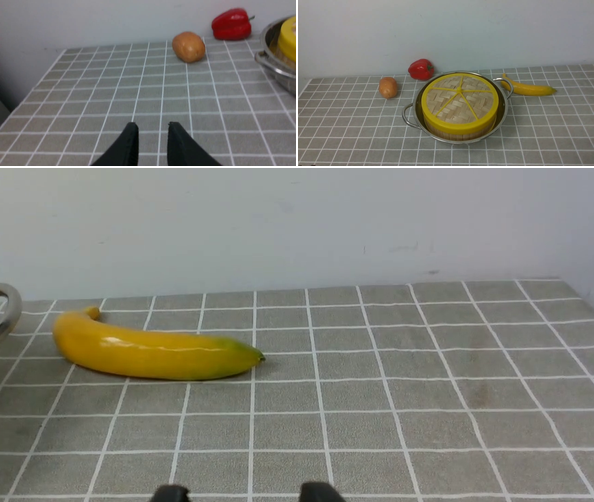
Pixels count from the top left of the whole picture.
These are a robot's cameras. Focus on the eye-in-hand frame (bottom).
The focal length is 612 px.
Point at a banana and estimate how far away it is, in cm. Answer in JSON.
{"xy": [152, 352], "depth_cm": 45.3}
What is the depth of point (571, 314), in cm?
51.0
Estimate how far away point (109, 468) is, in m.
0.379
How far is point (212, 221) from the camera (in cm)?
55.8
